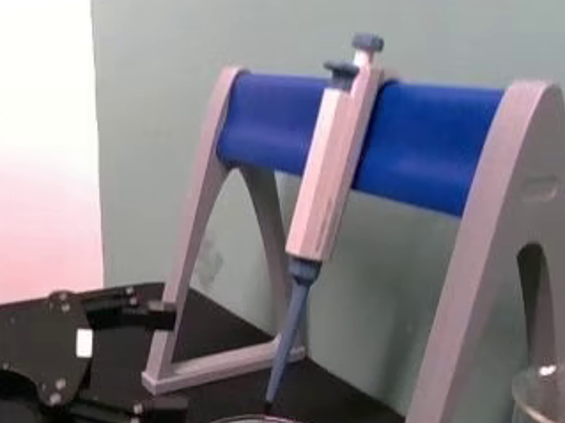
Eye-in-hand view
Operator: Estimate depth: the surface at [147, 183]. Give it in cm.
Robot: 94.2 cm
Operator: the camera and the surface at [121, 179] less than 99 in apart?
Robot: yes
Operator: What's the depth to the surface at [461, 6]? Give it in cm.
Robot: 50.0 cm
